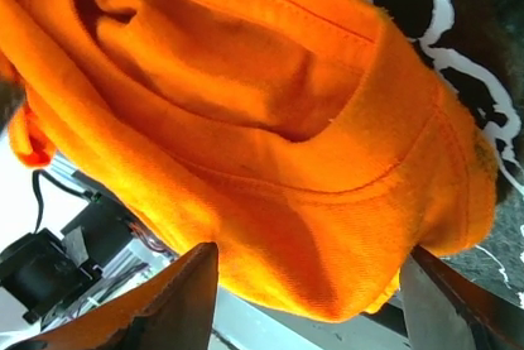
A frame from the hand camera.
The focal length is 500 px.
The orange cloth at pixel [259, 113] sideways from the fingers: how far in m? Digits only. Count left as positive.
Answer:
+0.013
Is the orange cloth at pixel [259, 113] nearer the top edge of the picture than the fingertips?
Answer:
Yes
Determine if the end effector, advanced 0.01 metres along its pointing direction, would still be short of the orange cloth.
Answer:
Yes
